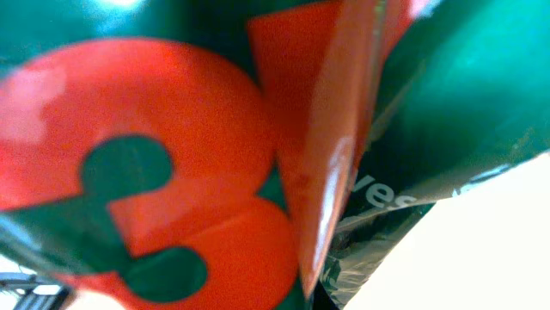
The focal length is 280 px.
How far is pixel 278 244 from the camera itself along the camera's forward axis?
0.204 feet
